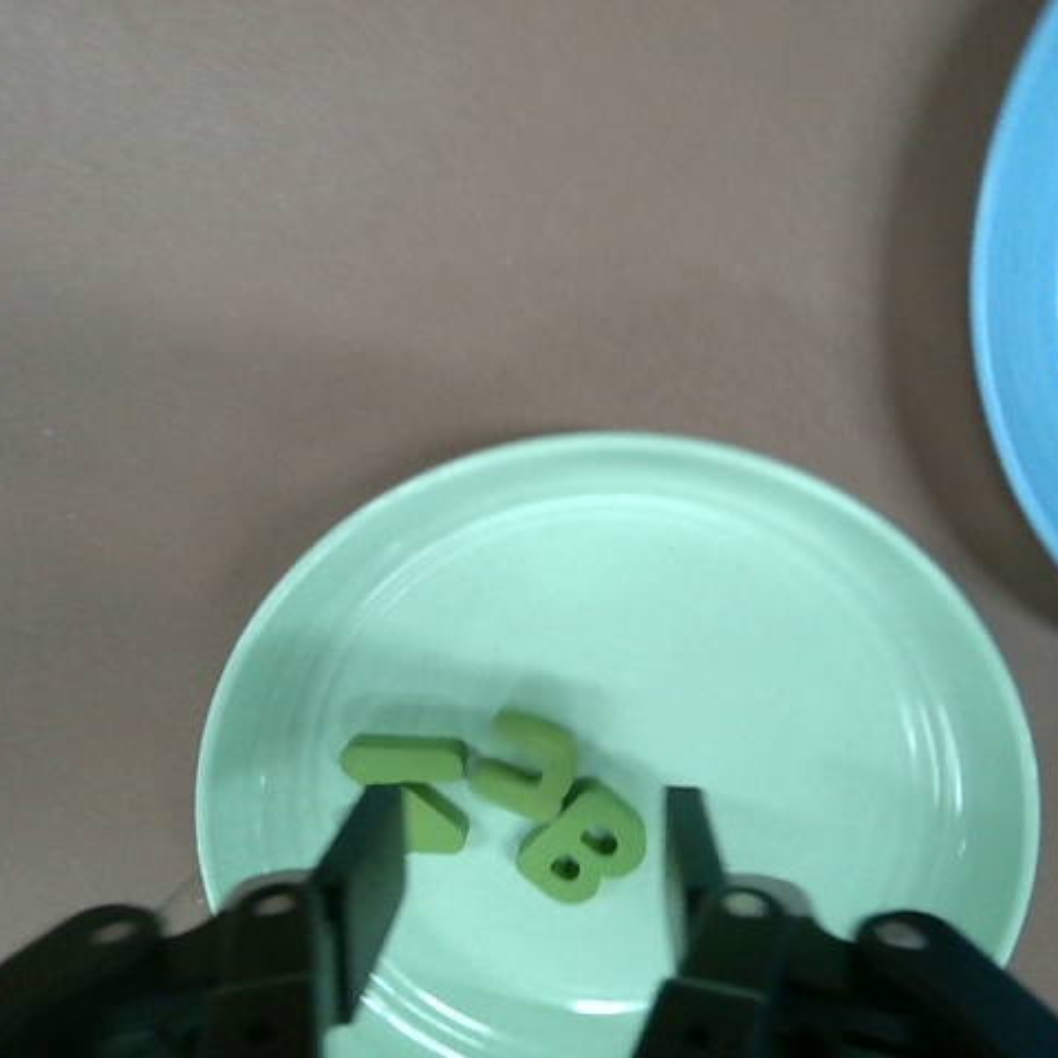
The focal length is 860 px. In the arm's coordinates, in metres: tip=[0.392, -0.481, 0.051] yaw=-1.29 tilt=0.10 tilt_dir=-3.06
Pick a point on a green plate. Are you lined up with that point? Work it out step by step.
Green plate: pixel (732, 633)
Going straight down, the gripper lands at: (546, 755)
Offset right in the image: about 0.046 m
Offset up in the image: about 0.028 m
Image right, in the arm's axes = (cos(yaw), sin(yaw)) = (cos(-1.29), sin(-1.29)) = (0.277, -0.961)
Image up, in the arm's axes = (-sin(yaw), cos(yaw)) = (0.961, 0.277)
Move = offset right * image right + offset up * image up = 0.046 * (0.277, -0.961) + 0.028 * (0.961, 0.277) = (0.040, -0.036) m
New position = tip + move = (0.392, -0.481) + (0.040, -0.036) = (0.432, -0.517) m
Distance to move = sqrt(0.040^2 + (-0.036)^2) = 0.054 m
Lined up (within 0.02 m)? 0.054 >= 0.02, so no
